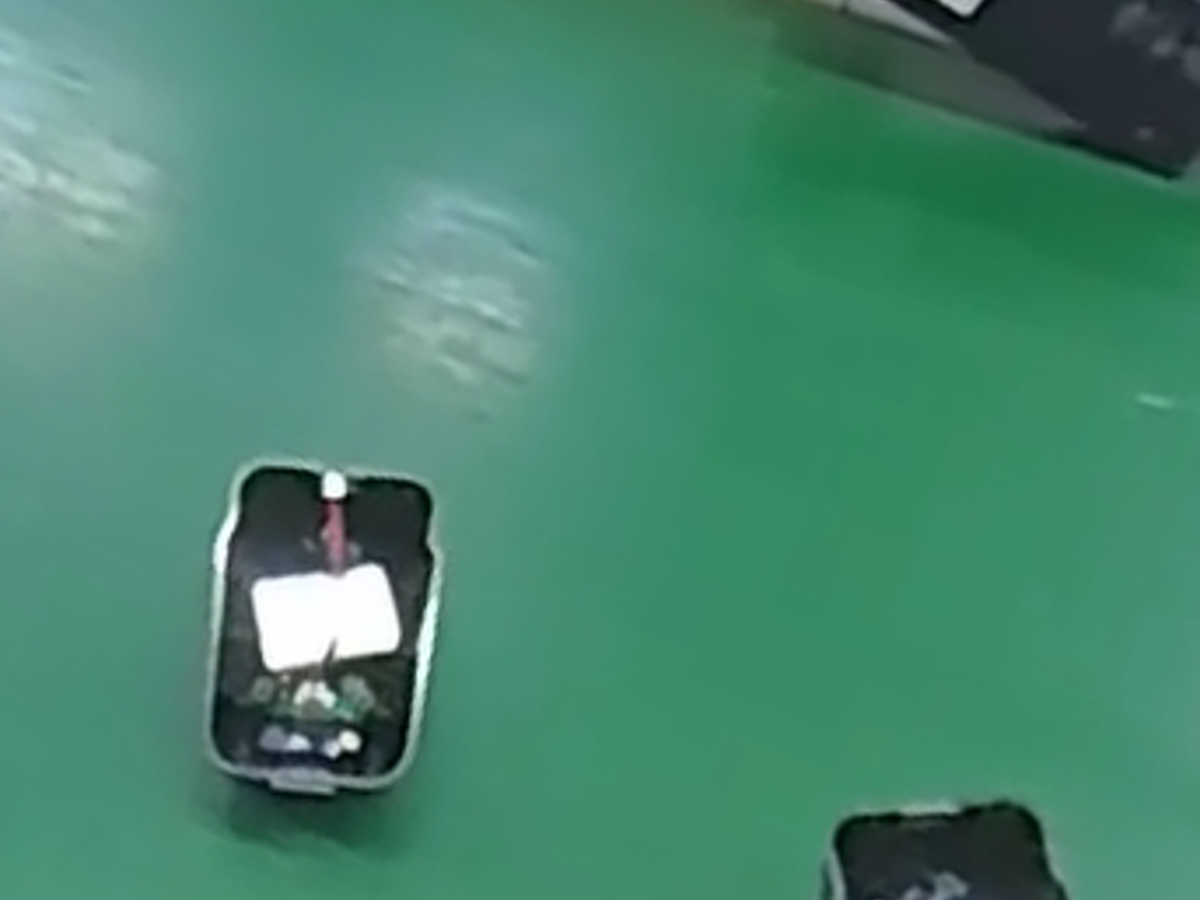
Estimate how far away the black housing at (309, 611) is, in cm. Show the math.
Edge pixels: (318, 468), (318, 800)
Real size ≈ 6.9 cm
Size in the image = 800 − 468 = 332 px
Focal length ≈ 2230 px
Distance = focal length × real size / size in the image = 2230 × 6.9 / 332 = 46.3 cm
